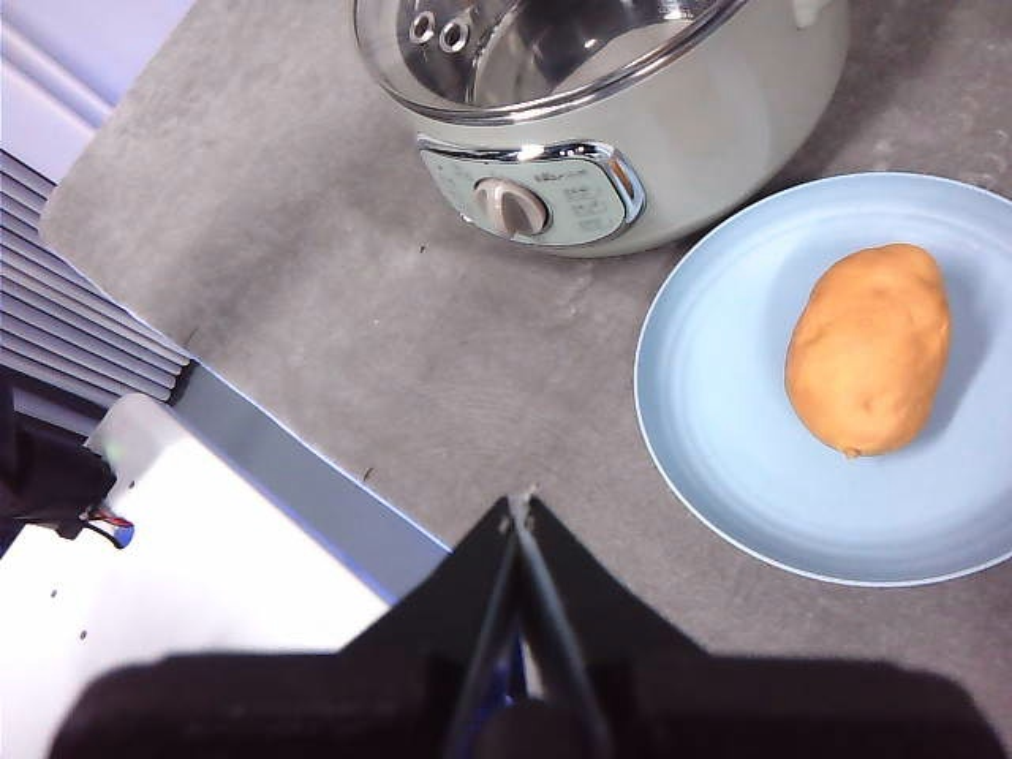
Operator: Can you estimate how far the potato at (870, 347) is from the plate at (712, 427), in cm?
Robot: 9.2 centimeters
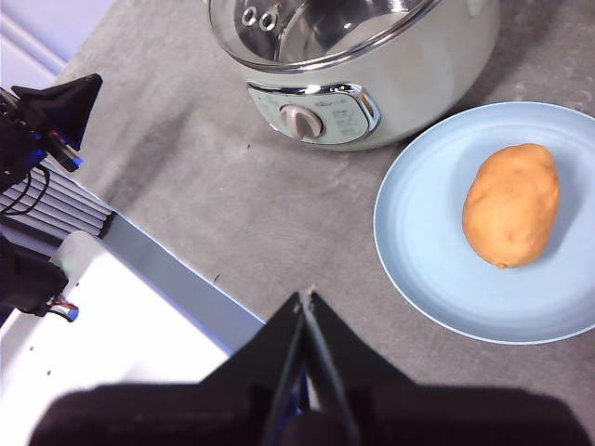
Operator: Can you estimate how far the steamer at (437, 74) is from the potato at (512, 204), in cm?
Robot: 12.0 centimeters
